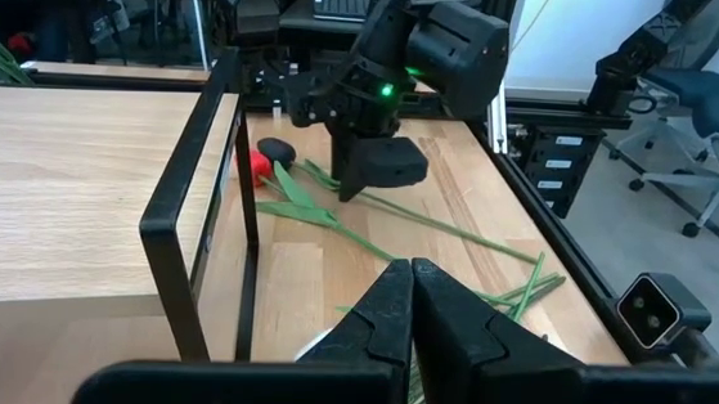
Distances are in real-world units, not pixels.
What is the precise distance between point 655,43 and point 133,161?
74.1 centimetres

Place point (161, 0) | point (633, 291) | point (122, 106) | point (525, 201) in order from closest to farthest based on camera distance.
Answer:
point (122, 106)
point (633, 291)
point (525, 201)
point (161, 0)

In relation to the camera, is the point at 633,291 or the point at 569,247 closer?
the point at 633,291

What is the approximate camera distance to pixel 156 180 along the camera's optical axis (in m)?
0.205

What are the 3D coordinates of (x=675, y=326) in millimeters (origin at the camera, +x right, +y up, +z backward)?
(224, -88, -291)

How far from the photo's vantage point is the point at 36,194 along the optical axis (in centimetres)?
18.7

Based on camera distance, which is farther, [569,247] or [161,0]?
[161,0]

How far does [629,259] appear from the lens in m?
1.774

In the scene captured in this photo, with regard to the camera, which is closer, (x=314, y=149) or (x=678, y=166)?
(x=314, y=149)

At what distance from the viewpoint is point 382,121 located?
38.4 centimetres

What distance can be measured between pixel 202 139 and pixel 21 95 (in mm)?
185

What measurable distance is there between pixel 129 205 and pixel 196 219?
3.3 centimetres

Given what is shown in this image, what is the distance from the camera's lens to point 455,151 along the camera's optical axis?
0.598 meters

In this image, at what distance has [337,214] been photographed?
0.447 m

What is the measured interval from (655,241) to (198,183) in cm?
224.7

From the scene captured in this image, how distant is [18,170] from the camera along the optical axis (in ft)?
0.659

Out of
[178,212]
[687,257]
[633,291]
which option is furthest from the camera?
[687,257]

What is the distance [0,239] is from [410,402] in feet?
0.781

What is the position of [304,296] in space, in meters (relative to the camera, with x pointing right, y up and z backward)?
(-0.047, -0.079, -0.348)

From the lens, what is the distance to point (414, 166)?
36.3 centimetres

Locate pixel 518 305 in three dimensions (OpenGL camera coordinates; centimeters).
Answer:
(13.7, -8.9, -35.7)

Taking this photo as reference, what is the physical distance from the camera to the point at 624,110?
2.288ft

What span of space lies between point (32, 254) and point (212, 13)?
0.531m
